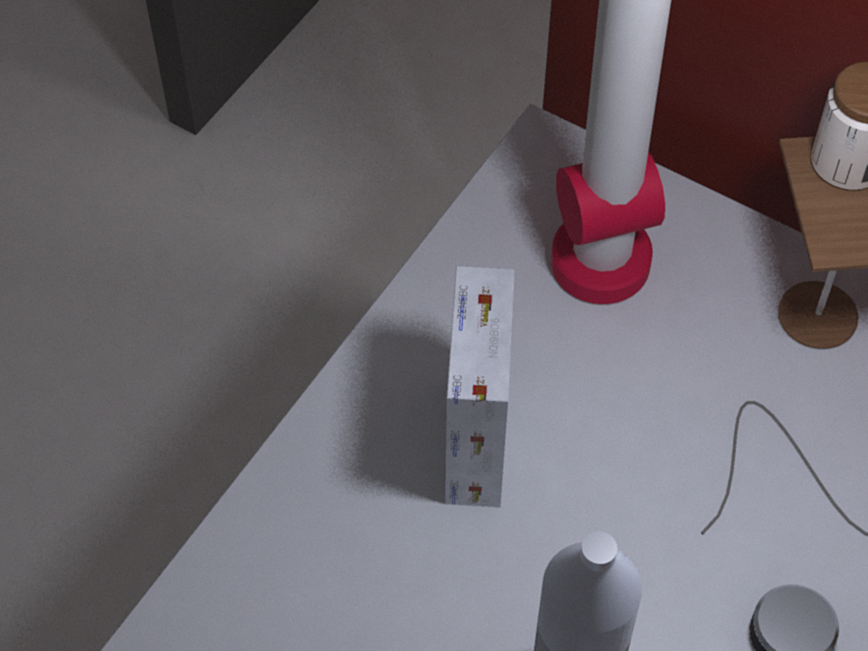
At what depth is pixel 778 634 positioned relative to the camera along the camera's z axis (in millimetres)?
1701

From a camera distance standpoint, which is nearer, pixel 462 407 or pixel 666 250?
pixel 462 407

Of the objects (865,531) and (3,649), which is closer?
(865,531)

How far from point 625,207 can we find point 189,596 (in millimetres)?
616

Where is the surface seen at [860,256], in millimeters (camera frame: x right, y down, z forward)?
(428, -69, 1723)

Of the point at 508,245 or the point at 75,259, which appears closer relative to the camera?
the point at 508,245

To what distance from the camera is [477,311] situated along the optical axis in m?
1.689

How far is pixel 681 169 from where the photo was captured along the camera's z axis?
84.45 inches

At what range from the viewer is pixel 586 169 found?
182.3cm

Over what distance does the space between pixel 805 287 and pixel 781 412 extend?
0.166 metres

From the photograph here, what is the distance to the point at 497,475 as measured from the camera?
175.7cm

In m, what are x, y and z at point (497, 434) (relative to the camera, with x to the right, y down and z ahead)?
(0.063, 0.107, 1.687)

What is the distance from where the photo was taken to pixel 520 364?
1915 mm

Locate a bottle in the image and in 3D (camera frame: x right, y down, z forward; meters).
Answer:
(588,598), at (0.133, 0.235, 1.474)

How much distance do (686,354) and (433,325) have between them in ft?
0.937

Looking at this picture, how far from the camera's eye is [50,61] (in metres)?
3.021

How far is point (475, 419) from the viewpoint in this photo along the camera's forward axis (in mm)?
1665

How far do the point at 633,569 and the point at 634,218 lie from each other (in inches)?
18.76
